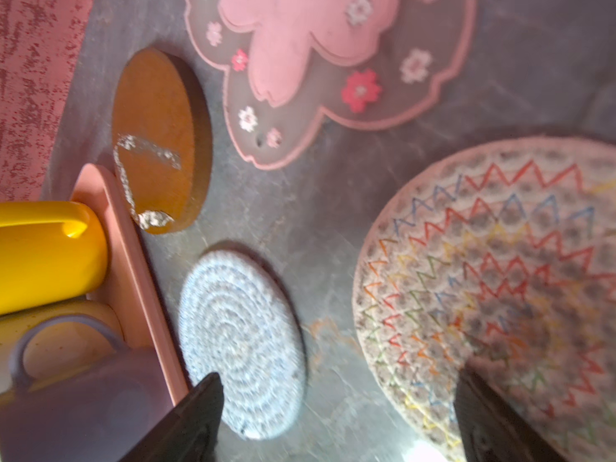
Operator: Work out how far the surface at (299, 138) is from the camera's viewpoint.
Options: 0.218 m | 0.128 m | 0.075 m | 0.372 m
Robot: 0.128 m
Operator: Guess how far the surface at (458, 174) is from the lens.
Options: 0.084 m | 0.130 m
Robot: 0.084 m
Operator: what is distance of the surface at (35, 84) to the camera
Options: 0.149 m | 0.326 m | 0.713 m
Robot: 0.326 m
